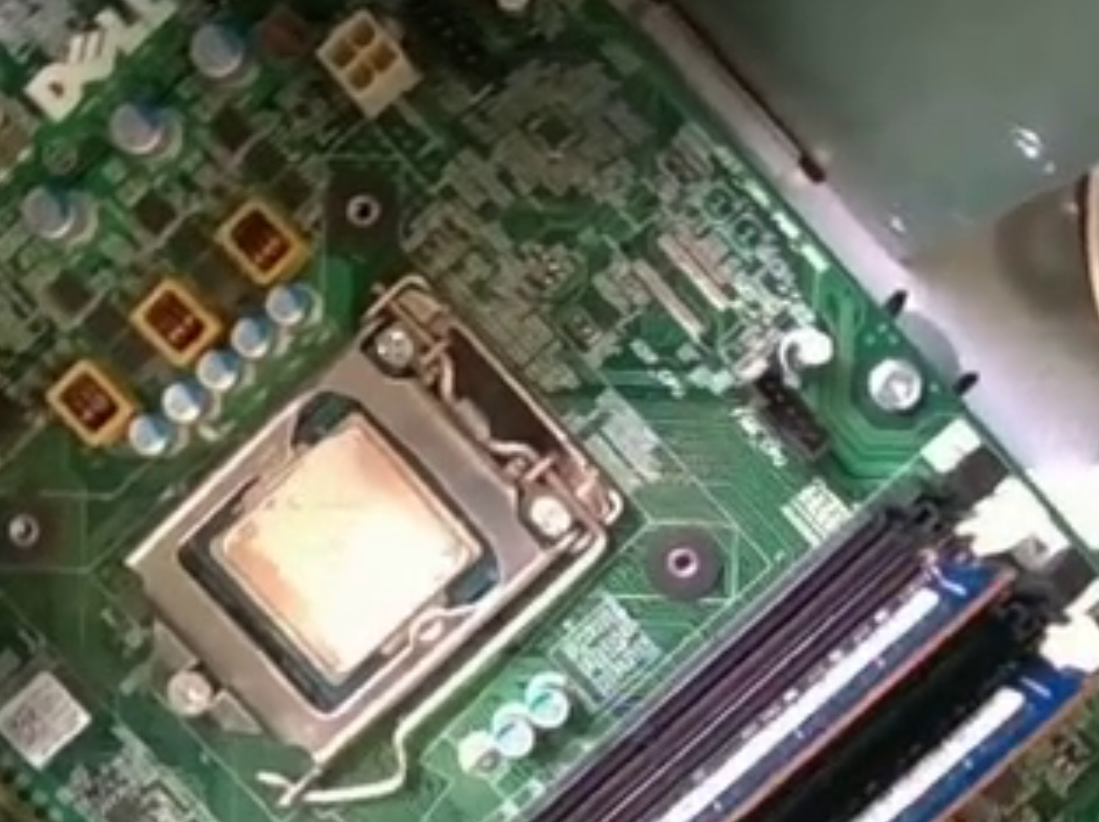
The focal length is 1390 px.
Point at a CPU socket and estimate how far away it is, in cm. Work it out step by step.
Location: (379, 540)
Opposite edges: (231, 699), (530, 395)
Size in pixels = √((530 − 231)² + (699 − 395)²) = 426 px
Real size ≈ 6.8 cm
Distance = focal length × real size / size in pixels = 1390 × 6.8 / 426 = 22.2 cm
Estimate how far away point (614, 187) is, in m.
0.22
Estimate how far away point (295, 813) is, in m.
0.23
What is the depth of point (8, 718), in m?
0.23
